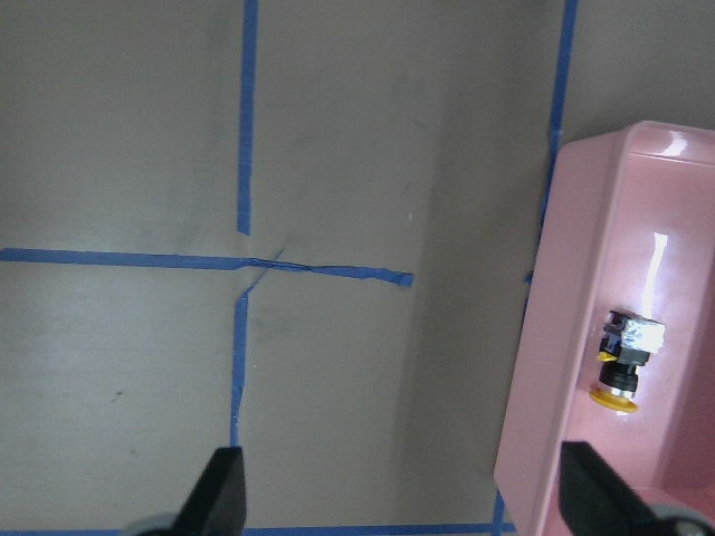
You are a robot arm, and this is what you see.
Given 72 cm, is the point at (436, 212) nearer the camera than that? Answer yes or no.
Yes

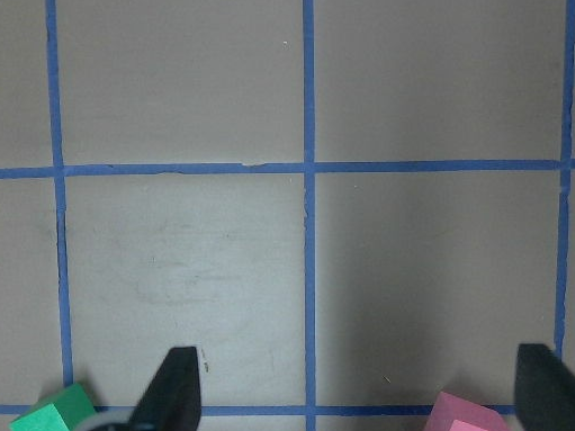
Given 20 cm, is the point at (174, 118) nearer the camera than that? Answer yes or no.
No

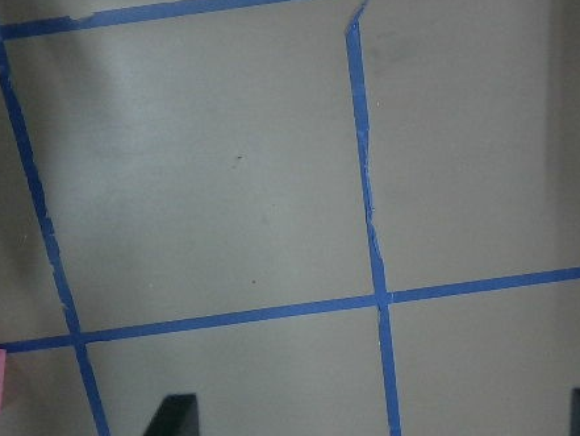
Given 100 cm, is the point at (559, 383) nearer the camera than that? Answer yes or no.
Yes

